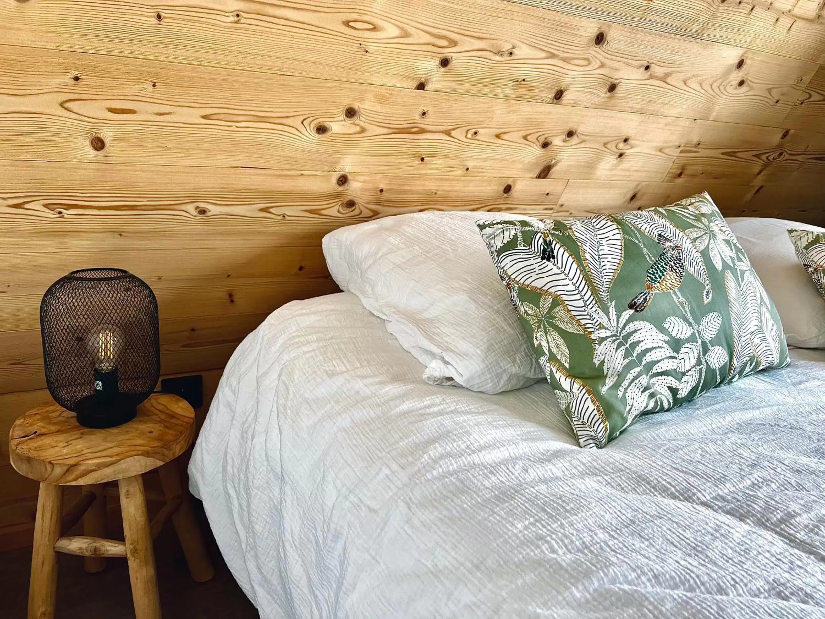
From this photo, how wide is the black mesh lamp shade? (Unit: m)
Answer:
Looks like 0.19 metres.
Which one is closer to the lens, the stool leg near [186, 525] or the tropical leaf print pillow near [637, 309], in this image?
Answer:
That's the tropical leaf print pillow.
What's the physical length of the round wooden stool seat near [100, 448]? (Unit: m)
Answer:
I'd say 0.29 metres.
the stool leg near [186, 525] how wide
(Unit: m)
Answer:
0.04 metres, roughly.
